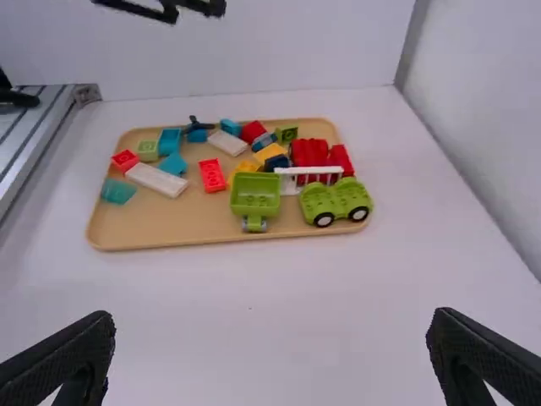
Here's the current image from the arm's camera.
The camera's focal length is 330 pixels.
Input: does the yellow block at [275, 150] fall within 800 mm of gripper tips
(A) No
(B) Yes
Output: B
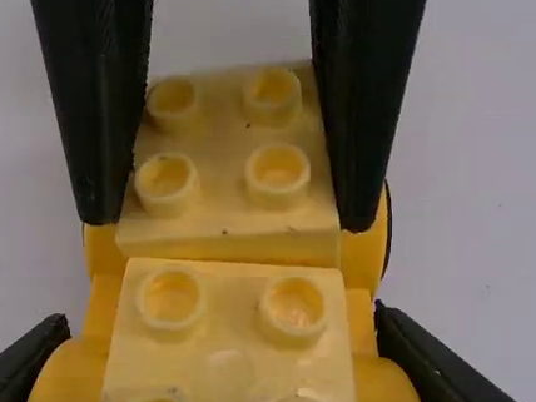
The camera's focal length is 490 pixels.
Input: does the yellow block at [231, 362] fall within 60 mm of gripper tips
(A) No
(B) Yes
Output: B
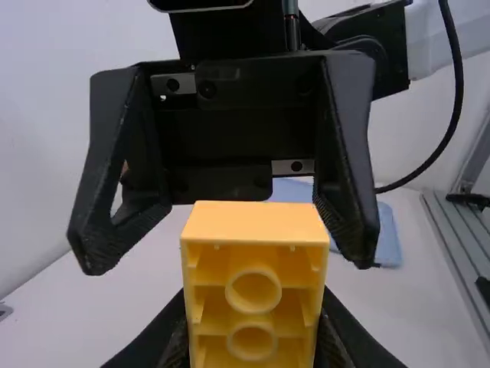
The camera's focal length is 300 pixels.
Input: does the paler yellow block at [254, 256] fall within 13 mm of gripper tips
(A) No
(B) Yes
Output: A
